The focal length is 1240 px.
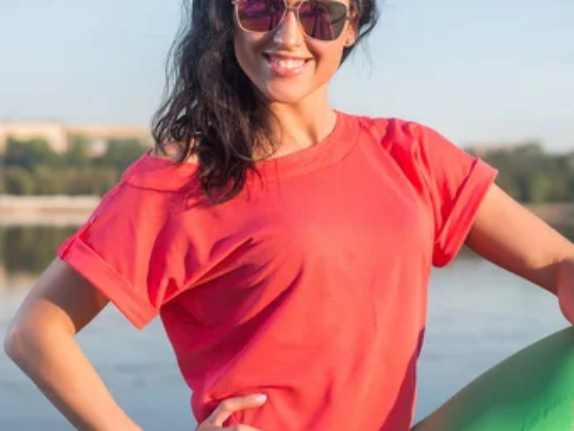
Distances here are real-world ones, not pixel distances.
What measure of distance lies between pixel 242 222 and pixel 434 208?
292mm

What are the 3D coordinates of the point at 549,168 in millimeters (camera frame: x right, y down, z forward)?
(11516, -2074, 54451)

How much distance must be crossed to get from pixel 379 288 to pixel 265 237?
0.50ft

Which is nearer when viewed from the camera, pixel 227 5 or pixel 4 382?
pixel 227 5

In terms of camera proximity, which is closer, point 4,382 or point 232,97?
point 232,97

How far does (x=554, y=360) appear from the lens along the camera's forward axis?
1.51 m

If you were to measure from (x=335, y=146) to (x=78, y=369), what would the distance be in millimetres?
409

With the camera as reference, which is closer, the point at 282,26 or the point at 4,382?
the point at 282,26

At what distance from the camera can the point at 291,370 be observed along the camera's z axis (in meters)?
1.43

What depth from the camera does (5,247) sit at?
21169 millimetres

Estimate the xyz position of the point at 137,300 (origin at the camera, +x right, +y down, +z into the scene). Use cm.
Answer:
(-17, 10, 140)

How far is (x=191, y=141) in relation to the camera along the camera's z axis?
1.46 meters

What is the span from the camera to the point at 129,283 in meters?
1.41

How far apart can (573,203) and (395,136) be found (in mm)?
49472

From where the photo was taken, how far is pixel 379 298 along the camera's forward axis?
1448 millimetres

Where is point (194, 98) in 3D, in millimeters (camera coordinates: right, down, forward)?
(-111, -140, 1501)

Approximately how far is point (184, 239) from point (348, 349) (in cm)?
23

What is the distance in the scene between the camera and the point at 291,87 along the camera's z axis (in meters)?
1.49

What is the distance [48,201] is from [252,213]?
174ft

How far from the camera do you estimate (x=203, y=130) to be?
4.83 feet

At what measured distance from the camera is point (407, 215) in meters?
1.48
